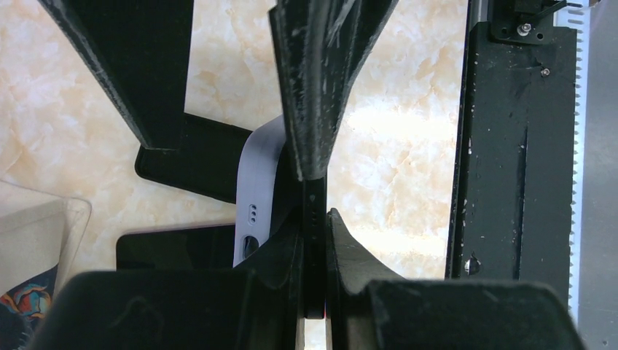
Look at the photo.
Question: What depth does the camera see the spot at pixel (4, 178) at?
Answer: 31.6 centimeters

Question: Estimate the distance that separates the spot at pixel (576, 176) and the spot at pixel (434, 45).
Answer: 21.0 centimeters

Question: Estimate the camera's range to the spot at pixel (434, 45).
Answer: 35.2 centimeters

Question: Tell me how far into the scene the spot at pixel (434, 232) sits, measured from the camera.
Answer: 33.1 centimeters

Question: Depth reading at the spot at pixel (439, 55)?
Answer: 35.1 centimeters

